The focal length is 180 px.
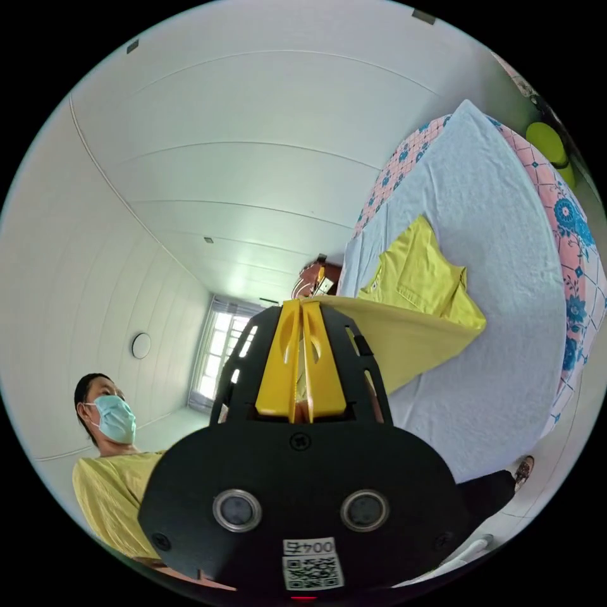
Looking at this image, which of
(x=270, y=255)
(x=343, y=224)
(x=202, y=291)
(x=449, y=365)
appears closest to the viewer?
(x=449, y=365)

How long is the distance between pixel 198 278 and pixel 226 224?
7.886 ft

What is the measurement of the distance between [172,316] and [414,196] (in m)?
4.07

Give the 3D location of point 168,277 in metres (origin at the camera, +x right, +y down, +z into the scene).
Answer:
(-2.580, -0.556, 2.715)

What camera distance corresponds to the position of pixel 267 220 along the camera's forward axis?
1666 mm

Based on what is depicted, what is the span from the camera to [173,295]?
2966 mm

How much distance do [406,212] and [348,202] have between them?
2.691 ft

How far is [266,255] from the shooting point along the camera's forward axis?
7.620 feet

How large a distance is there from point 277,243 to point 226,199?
77.7 cm

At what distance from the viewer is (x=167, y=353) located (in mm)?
2984

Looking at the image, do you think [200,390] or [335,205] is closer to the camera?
[335,205]

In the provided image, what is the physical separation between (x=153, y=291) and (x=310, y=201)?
296.1 cm

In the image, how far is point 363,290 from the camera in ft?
3.09

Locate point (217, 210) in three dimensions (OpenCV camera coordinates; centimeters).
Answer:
(-93.8, -102.4, 157.9)

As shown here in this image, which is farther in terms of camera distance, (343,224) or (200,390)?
(200,390)

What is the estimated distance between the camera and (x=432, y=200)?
0.43 meters

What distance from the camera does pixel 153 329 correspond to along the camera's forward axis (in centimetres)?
253.3

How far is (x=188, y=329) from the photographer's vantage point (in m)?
3.66

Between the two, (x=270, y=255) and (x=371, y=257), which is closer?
(x=371, y=257)

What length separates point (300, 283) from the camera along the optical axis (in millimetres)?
2880

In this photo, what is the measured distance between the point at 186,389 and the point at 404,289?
5.22 meters

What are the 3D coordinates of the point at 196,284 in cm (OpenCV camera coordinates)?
(-255.3, -54.6, 368.4)

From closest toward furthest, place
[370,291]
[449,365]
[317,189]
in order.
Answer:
[449,365] → [370,291] → [317,189]
